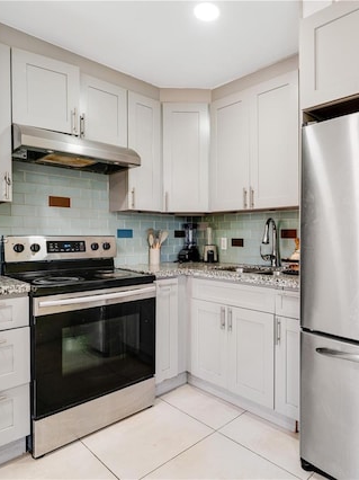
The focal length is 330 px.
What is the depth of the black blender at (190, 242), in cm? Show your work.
Edges: (188, 222), (188, 262)
Physical span ≈ 39.3 cm
Span in the image = 262 − 222 = 40 px
Distance = focal length × physical span / span in the image = 330 × 39.3 / 40 = 324.2 cm
